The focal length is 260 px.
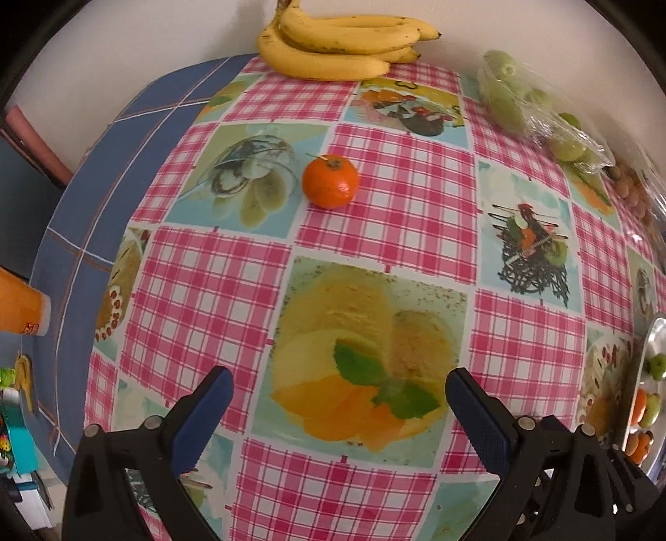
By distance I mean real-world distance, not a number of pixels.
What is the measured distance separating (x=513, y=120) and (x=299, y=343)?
0.911 ft

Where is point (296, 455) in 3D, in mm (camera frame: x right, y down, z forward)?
(-23, 95, 125)

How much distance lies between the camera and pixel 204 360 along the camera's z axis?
14.1cm

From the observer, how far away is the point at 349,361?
140mm

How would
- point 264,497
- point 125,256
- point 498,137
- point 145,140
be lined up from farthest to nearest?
1. point 145,140
2. point 498,137
3. point 125,256
4. point 264,497

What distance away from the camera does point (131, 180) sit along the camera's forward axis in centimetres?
18.7

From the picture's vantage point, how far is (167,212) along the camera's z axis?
6.71 inches

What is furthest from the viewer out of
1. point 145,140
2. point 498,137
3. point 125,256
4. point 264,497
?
point 145,140

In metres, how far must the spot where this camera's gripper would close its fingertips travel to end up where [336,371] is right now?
0.01

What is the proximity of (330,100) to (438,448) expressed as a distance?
29.8 cm

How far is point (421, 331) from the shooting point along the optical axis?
14.3cm

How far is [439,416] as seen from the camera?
5.10 inches

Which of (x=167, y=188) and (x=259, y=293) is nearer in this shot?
(x=259, y=293)

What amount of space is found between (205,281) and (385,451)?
6.07 inches

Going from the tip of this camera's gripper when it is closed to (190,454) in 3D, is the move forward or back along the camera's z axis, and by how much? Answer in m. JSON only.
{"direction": "back", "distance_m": 0.070}

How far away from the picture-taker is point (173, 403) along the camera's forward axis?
0.13 metres

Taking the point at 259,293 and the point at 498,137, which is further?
the point at 498,137

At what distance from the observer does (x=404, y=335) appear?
0.14m

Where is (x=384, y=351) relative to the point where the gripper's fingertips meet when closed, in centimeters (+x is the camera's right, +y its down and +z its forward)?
(2.7, -0.2, 1.0)

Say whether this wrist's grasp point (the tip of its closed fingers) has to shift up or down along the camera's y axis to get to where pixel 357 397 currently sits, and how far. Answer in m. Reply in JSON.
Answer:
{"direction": "down", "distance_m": 0.024}

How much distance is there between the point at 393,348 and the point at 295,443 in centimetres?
8.0

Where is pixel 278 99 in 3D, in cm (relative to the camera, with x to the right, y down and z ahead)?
(-6.1, -19.9, 20.3)

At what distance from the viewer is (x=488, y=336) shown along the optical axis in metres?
0.14

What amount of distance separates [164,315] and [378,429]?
0.16 m

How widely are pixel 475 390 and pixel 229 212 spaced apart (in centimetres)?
18.2

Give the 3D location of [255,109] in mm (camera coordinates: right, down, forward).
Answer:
(-82, -184, 199)

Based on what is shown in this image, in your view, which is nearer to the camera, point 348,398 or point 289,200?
point 348,398
